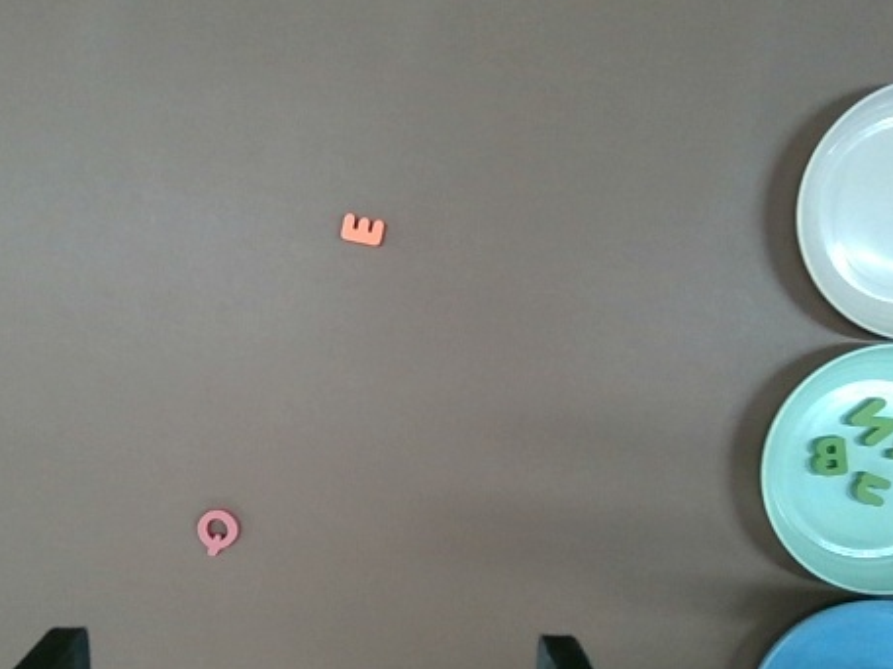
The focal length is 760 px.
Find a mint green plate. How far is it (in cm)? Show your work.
Position in the image: (872, 458)
Opposite edges: (872, 347), (872, 593)
Apparent span = 593 − 347 = 246 px
Physical span ≈ 19.6 cm
Distance from the camera = focal length × physical span ÷ apparent span = 760 × 19.6 ÷ 246 = 60.6 cm
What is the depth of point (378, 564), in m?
0.629
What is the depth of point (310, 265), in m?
0.610
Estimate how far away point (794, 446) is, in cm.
60.3
